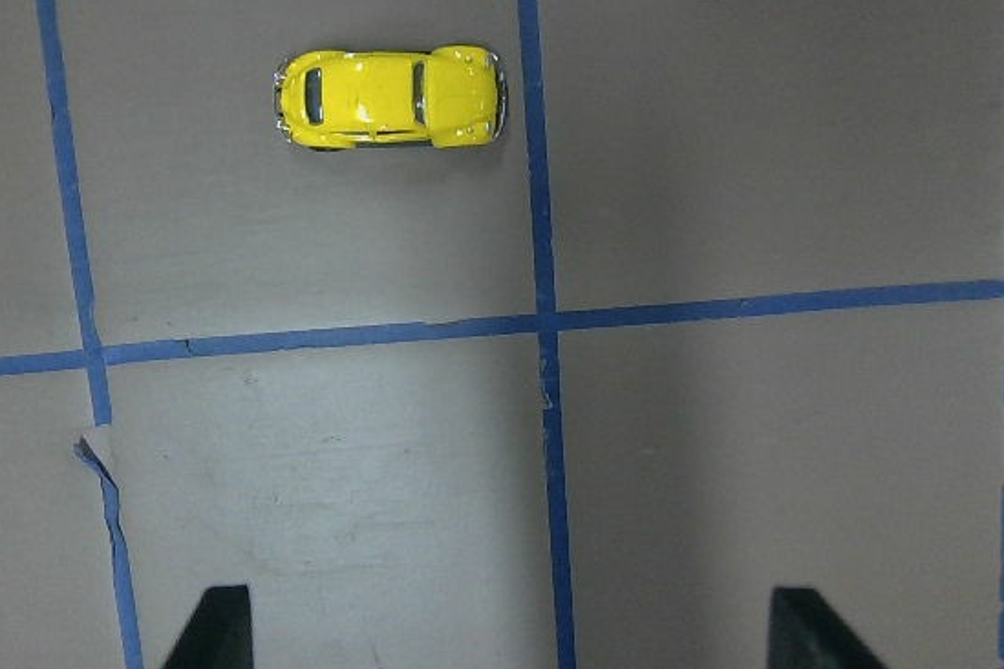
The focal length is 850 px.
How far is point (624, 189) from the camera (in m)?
0.437
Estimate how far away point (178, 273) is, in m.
0.448
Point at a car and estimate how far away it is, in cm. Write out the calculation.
Pixel: (342, 99)
Opposite edges: (274, 98), (505, 95)
Apparent span = sqrt((505 - 274)^2 + (98 - 95)^2) = 231 px
Real span: about 11.3 cm
Depth = focal length * real span / apparent span = 850 * 11.3 / 231 = 41.6 cm
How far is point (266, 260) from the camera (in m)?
0.446
